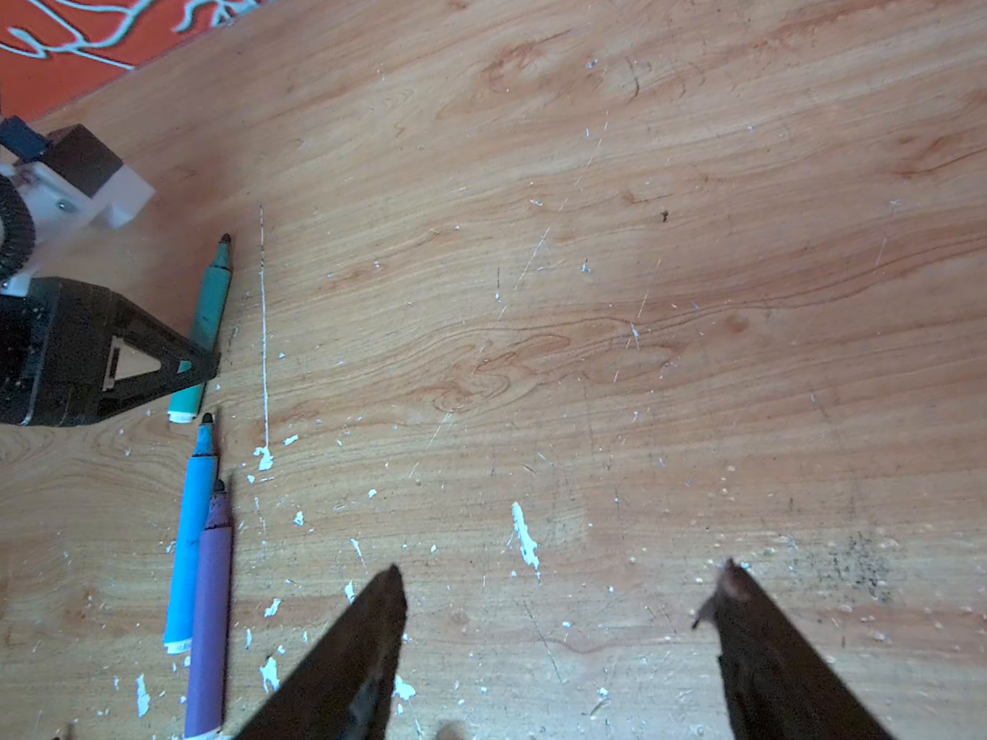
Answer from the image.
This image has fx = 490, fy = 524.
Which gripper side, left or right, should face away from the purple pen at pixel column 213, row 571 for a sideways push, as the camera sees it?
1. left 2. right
2
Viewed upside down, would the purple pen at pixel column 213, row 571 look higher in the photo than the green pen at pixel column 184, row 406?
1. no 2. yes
2
